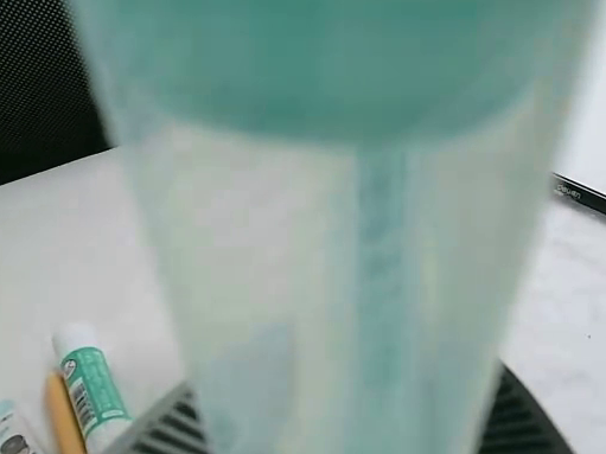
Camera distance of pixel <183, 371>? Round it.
about 0.25 meters

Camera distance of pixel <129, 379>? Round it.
about 0.25 meters

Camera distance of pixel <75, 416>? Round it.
about 0.22 meters

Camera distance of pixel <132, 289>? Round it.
about 0.30 meters

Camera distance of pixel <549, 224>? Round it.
about 0.29 meters

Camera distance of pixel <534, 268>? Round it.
about 0.26 meters

